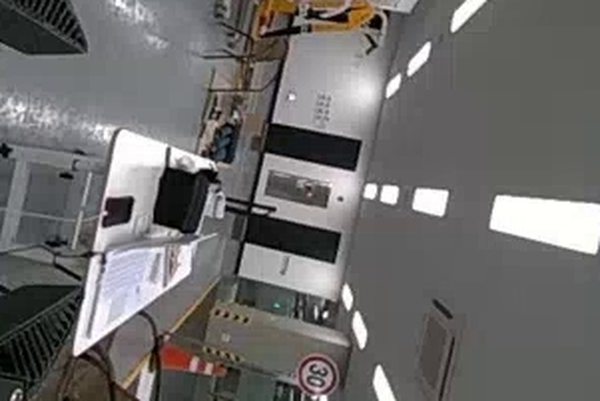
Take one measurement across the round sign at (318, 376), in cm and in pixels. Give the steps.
True size ≈ 42.2 cm
Edges: (298, 376), (337, 376)
Size in the image = 337 − 298 = 39 px
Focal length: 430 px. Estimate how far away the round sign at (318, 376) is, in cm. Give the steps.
Distance = focal length × true size ÷ size in the image = 430 × 42.2 ÷ 39 = 465.3 cm
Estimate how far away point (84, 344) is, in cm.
113.3
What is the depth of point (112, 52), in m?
2.386
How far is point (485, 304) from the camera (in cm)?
320.6
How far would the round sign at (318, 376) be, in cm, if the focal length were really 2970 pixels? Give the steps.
Distance = focal length × true size ÷ size in the image = 2970 × 42.2 ÷ 39 = 3213.7 cm
